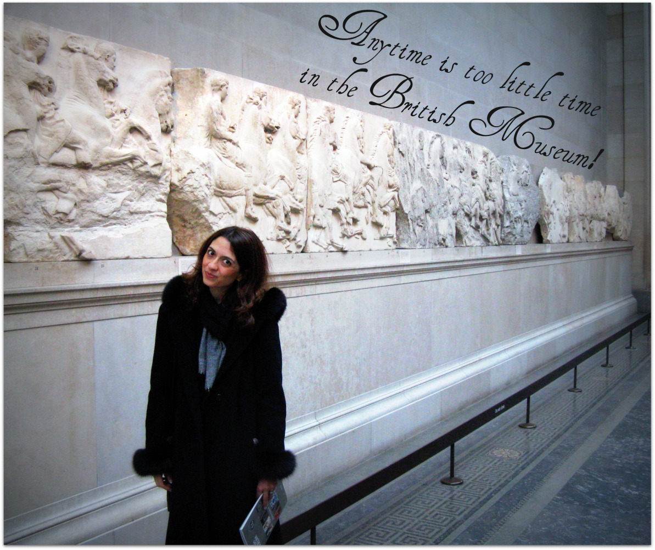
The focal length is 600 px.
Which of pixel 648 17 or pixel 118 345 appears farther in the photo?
pixel 648 17

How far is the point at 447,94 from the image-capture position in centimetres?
704

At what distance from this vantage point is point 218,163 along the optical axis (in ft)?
12.3

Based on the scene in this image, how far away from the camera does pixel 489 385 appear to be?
7.45 meters

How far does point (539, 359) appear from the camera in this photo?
9.00 m

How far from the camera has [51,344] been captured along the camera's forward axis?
9.76ft

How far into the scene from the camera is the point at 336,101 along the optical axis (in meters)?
5.29

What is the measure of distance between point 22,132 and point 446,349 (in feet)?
16.4

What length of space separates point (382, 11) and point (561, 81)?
22.4ft

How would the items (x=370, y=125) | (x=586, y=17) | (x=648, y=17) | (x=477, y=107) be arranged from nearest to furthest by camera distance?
1. (x=370, y=125)
2. (x=477, y=107)
3. (x=586, y=17)
4. (x=648, y=17)

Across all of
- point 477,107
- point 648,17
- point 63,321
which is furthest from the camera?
point 648,17

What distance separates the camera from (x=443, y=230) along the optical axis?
6.62m

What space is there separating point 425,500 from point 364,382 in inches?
47.5

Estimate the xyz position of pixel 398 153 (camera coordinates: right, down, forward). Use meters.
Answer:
(0.68, -1.16, 5.78)

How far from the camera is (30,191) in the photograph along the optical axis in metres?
2.84

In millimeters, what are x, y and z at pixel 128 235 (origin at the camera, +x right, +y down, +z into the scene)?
(-1078, -214, 3260)

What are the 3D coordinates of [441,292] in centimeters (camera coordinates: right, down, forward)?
(124, 19, 656)

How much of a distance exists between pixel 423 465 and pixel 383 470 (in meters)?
1.81

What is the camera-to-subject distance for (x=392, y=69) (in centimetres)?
599

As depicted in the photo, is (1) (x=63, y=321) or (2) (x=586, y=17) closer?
(1) (x=63, y=321)

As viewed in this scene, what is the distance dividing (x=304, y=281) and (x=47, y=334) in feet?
6.57

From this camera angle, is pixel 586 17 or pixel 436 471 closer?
pixel 436 471

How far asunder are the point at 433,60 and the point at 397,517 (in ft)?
15.8
